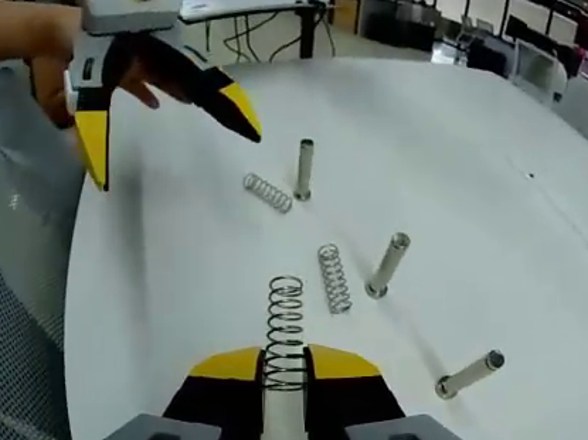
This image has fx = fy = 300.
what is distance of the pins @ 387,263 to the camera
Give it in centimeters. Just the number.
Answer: 19.0
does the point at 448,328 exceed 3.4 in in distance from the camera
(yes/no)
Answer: Yes.
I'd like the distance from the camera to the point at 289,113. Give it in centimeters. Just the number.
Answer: 40.7
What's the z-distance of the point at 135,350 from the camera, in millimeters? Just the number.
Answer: 166
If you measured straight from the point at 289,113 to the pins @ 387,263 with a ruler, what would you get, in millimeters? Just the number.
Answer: 290
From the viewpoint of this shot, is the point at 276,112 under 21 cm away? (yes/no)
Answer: No.
